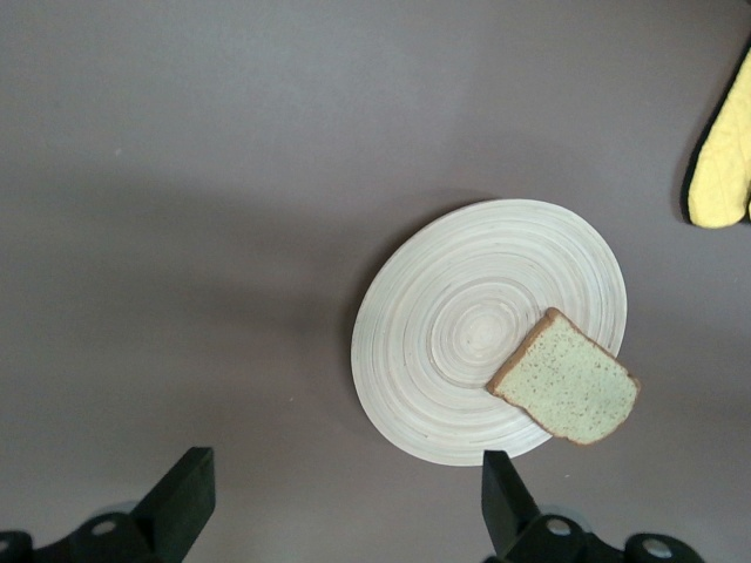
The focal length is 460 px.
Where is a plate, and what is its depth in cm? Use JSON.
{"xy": [458, 341], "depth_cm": 48.9}
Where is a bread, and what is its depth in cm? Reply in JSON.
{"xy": [565, 377], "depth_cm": 48.8}
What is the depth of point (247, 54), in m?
0.37
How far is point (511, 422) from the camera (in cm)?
51.9
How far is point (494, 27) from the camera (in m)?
0.40
